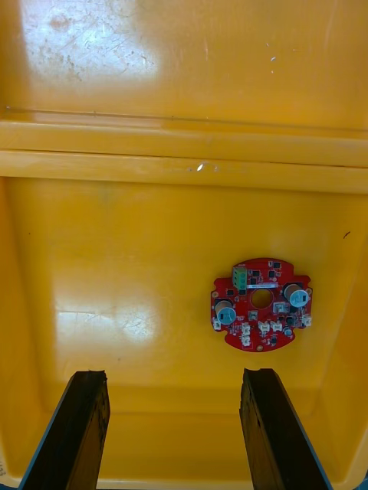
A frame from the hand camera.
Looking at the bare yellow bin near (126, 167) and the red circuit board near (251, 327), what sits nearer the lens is the bare yellow bin.
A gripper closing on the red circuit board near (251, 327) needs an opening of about 9 cm.
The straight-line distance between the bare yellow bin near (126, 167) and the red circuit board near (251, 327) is 18 cm.
